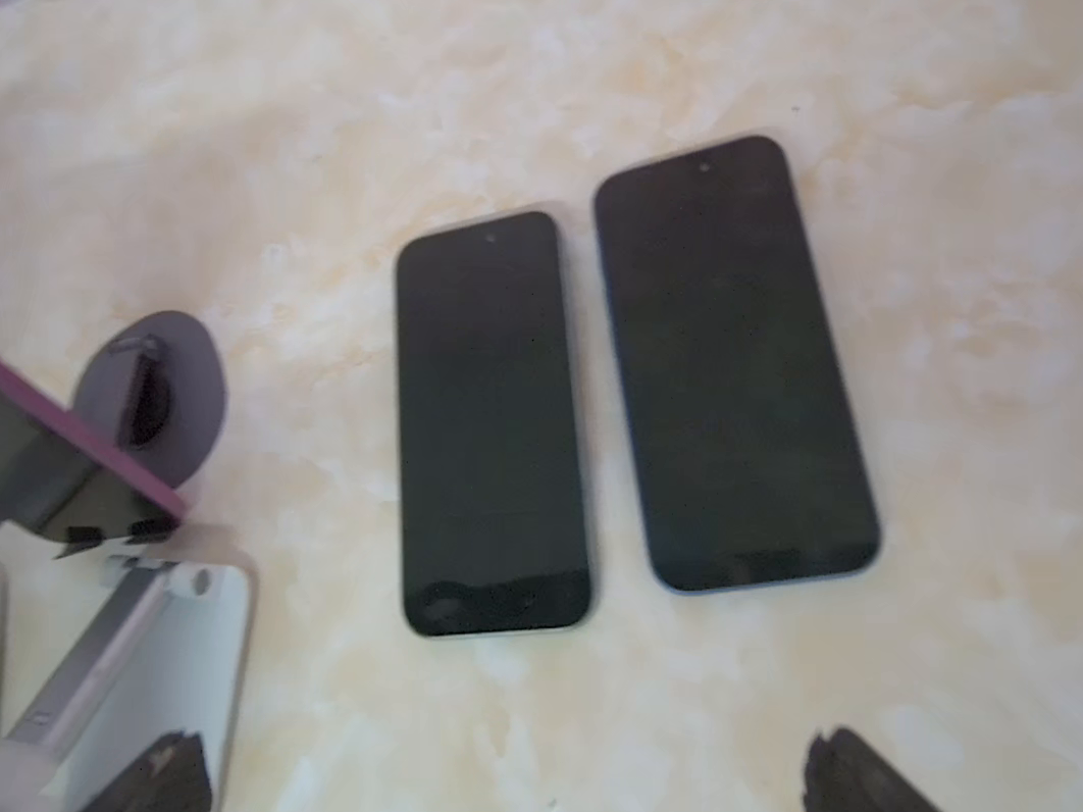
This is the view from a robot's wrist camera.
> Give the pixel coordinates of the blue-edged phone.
(x=733, y=359)
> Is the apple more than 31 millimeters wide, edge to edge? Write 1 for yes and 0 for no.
Not in this picture
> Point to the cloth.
Not found
